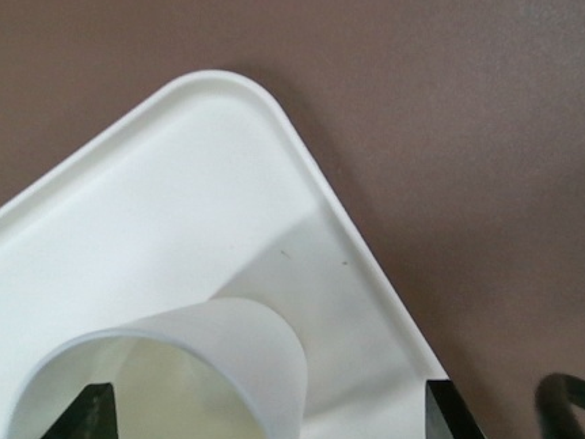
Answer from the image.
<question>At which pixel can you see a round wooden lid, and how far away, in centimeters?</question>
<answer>I can't see the round wooden lid here.</answer>
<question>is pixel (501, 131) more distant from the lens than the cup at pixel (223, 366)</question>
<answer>yes</answer>
